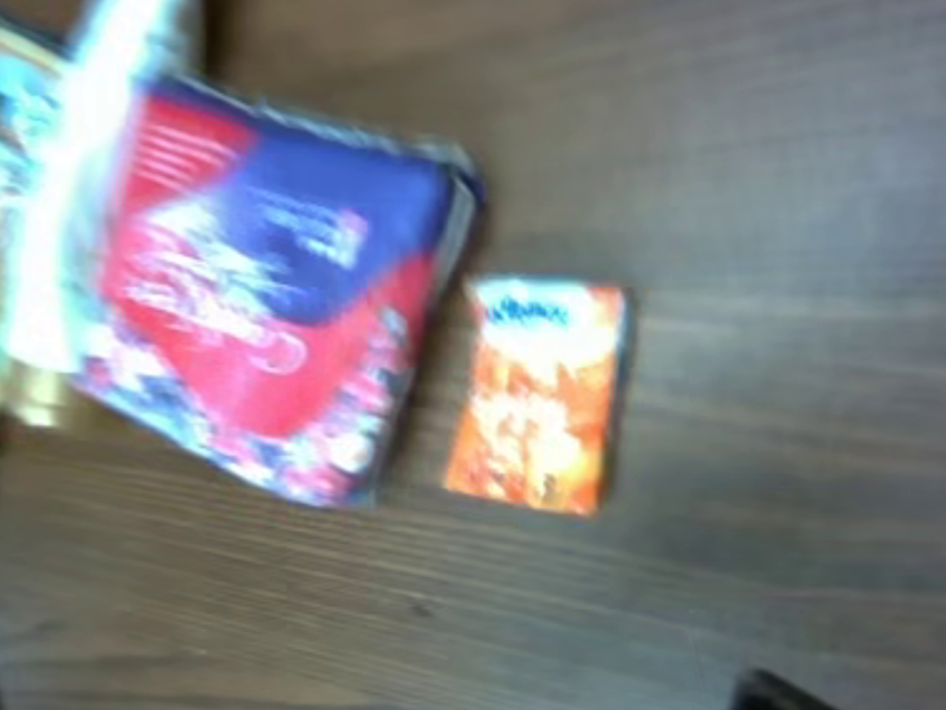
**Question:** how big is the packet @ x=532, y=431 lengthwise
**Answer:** About 73 mm, I think.

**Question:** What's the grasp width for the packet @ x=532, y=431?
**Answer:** 44 mm

